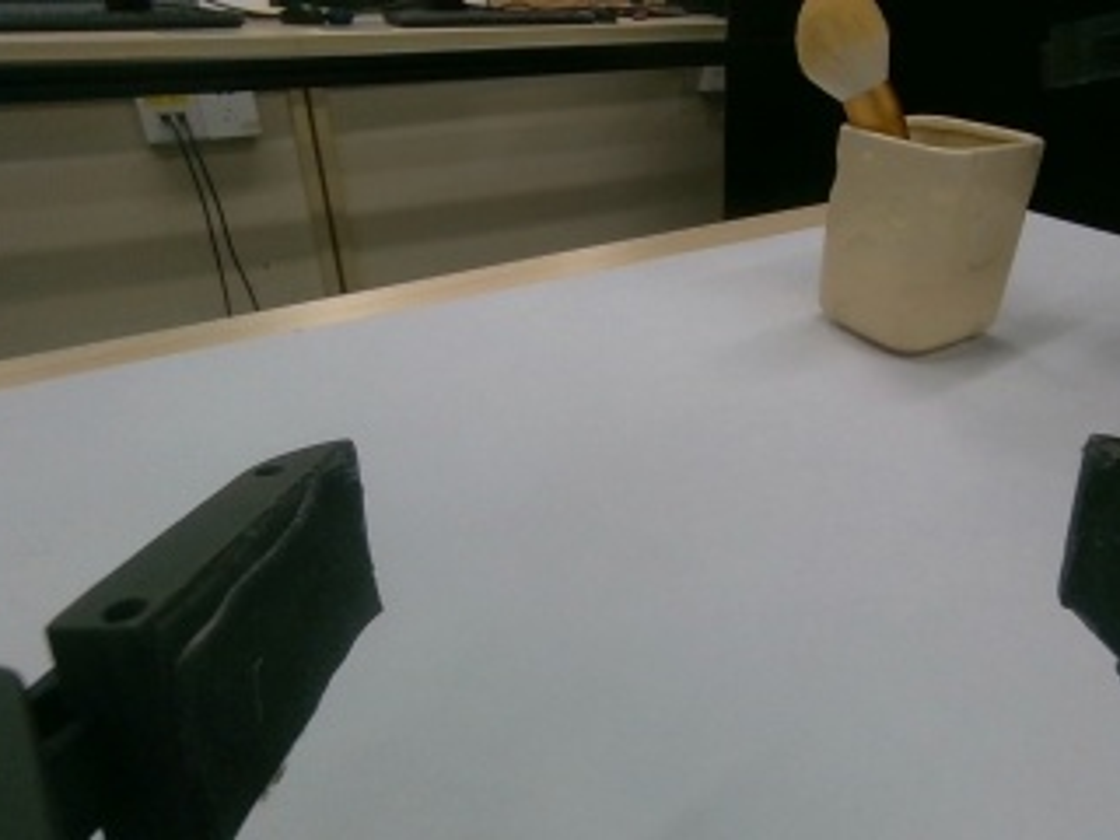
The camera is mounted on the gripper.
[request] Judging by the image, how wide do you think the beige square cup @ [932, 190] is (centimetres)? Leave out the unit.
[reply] 9.8
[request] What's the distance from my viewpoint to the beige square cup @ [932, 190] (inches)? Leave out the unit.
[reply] 14.2
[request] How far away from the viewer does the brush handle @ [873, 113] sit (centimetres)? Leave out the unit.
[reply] 38.4
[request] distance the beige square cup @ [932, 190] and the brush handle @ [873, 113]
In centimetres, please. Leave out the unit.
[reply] 5.6
